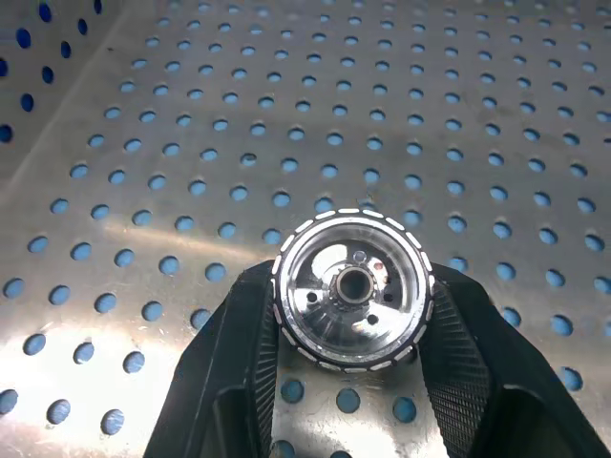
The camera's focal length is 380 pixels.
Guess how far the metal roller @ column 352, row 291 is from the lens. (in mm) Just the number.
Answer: 90
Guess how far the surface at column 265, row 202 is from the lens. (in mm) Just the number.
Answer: 145
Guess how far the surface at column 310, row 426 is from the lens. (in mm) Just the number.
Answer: 106
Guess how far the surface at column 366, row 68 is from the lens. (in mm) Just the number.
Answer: 182
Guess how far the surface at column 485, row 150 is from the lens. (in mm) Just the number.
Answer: 159
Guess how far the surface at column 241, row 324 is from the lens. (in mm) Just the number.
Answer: 71
